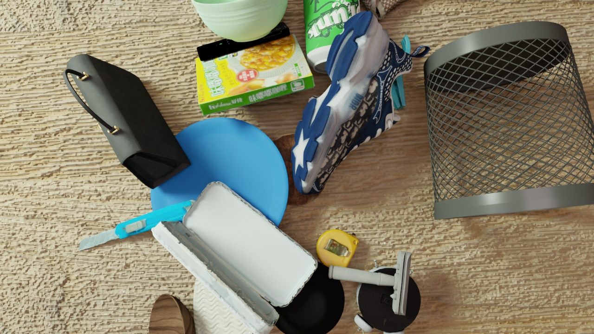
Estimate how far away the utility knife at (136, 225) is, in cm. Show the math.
Edge pixels: (79, 243), (188, 209)
Actual size parallel to the image plane ≈ 17.7 cm
Size in pixels = √((188 - 79)² + (243 - 209)²) = 114 px
Focal length ≈ 430 px
Distance = focal length · actual size / size in pixels = 430 · 17.7 / 114 = 66.8 cm
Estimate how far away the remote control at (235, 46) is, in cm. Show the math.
Edge pixels: (197, 54), (288, 27)
Actual size parallel to the image plane ≈ 15.3 cm
Size in pixels = √((288 - 197)² + (54 - 27)²) = 95 px
Distance = focal length · actual size / size in pixels = 430 · 15.3 / 95 = 69.3 cm
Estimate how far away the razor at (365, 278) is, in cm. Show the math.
Edge pixels: (328, 275), (409, 275)
Actual size parallel to the image plane ≈ 11.9 cm
Size in pixels = 409 - 328 = 81 px
Distance = focal length · actual size / size in pixels = 430 · 11.9 / 81 = 63.2 cm
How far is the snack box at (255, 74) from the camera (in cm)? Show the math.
Edge pixels: (196, 88), (305, 59)
Actual size parallel to the image plane ≈ 17.3 cm
Size in pixels = √((305 - 196)² + (88 - 59)²) = 113 px
Distance = focal length · actual size / size in pixels = 430 · 17.3 / 113 = 65.8 cm
